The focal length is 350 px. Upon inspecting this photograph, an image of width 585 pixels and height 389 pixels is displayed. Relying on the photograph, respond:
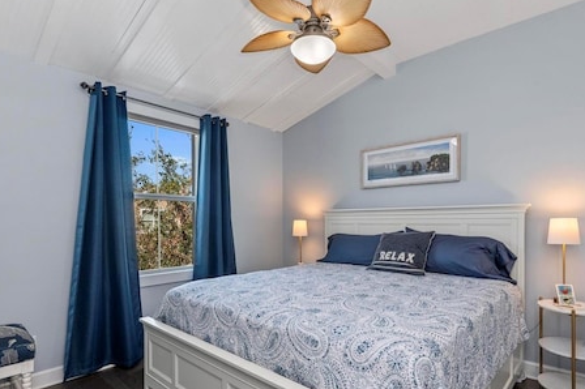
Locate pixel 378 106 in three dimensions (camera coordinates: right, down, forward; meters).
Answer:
(0.93, -0.94, 3.81)

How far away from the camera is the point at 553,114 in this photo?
2698 millimetres

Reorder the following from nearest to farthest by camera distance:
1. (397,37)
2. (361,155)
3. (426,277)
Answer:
(426,277) → (397,37) → (361,155)

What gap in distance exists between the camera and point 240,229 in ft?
13.7

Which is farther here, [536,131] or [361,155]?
[361,155]

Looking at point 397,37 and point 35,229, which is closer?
point 35,229

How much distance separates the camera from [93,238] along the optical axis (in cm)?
286

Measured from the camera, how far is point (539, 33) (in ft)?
9.20

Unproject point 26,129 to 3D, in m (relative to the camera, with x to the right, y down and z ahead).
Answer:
(-1.97, -0.47, 2.69)

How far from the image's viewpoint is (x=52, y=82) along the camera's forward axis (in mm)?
2833

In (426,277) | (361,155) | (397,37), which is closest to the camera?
(426,277)

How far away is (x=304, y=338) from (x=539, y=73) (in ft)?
9.19

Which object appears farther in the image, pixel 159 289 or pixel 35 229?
pixel 159 289

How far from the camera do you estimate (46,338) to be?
2659 millimetres

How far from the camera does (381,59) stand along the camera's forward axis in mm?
3453

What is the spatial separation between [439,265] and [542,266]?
0.80m

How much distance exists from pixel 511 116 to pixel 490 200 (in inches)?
28.0

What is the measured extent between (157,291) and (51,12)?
7.84 ft

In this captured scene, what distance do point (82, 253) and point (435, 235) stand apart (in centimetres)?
293

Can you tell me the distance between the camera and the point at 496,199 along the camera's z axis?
116 inches

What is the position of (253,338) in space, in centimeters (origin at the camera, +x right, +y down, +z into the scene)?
(-19, 73, 172)

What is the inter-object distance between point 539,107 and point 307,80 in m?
2.14

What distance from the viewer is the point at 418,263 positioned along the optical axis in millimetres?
2751
